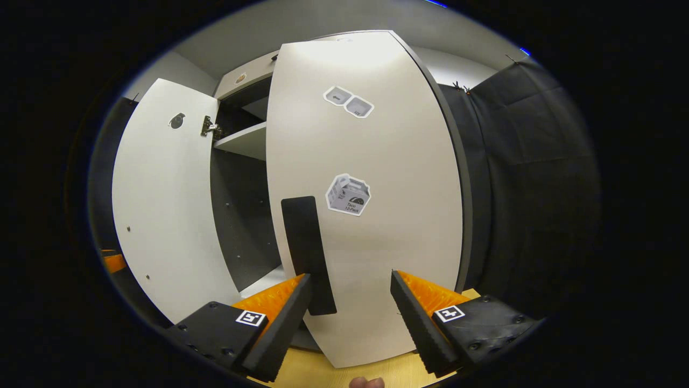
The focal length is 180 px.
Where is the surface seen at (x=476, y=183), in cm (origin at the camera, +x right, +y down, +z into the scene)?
(74.4, -9.4, 77.9)

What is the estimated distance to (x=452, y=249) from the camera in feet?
0.692

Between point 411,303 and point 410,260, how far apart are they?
14.0 centimetres

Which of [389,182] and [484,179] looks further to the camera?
[484,179]

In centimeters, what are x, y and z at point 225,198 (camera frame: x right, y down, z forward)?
(-30.4, 0.0, 35.9)

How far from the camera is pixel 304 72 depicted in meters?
0.208

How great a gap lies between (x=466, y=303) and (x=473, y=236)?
101.3 centimetres

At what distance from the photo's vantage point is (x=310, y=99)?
0.686 feet

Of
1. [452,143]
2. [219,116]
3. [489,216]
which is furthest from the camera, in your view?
[489,216]

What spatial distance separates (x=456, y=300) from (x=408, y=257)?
143 mm

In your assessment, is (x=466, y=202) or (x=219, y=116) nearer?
(x=466, y=202)

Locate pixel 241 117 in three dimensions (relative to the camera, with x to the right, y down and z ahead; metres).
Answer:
(-0.319, -0.279, 0.403)

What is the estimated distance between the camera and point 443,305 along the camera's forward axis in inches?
2.86

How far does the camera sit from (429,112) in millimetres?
208

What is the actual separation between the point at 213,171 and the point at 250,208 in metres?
0.184

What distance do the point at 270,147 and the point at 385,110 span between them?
171mm

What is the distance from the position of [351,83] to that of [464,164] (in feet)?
0.717

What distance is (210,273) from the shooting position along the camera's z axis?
0.832 feet

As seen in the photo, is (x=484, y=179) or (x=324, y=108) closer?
(x=324, y=108)

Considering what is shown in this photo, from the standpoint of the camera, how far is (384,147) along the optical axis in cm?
21.2

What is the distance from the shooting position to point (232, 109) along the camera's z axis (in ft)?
1.156

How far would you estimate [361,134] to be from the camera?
21.1 cm

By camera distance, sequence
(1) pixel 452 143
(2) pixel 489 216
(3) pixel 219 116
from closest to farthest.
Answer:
(1) pixel 452 143 → (3) pixel 219 116 → (2) pixel 489 216
